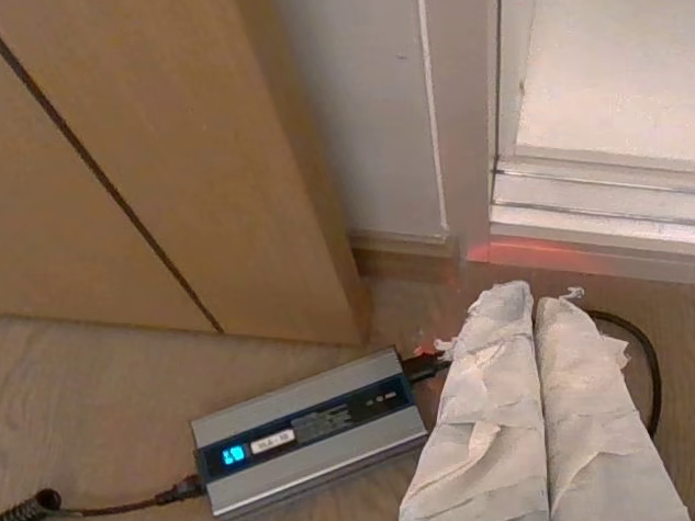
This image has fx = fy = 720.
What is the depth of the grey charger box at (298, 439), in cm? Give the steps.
Physical size ≈ 20.7 cm
Edges: (201, 476), (413, 396)
Size in pixels = √((413 − 201)² + (476 − 396)²) = 227 px
Distance = focal length × physical size / size in pixels = 720 × 20.7 / 227 = 65.7 cm
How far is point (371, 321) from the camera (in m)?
0.78
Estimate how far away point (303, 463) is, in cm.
65.8
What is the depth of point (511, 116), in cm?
74.8
